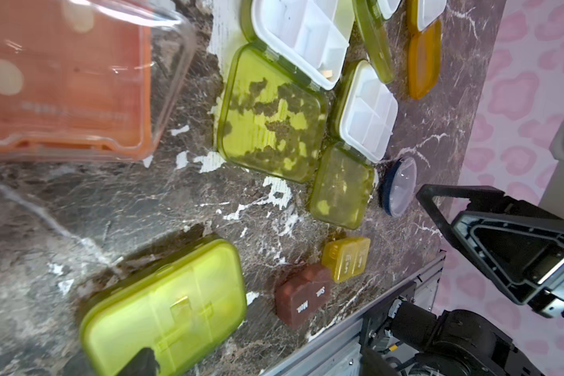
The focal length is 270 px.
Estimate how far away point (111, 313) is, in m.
0.137
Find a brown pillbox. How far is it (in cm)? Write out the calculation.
Position in the image: (304, 293)
Endpoints: (279, 317), (329, 269)
Size in pixels = sqrt((329 - 279)^2 + (317 - 269)^2) = 69 px
Actual size: about 6.4 cm
Depth = focal length * actual size / size in pixels = 270 * 6.4 / 69 = 25.0 cm
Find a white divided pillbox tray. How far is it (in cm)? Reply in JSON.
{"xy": [301, 1], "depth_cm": 16.9}
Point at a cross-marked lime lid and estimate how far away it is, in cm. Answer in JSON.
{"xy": [271, 124], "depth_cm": 19.9}
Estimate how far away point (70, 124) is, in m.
0.109
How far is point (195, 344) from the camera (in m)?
0.173
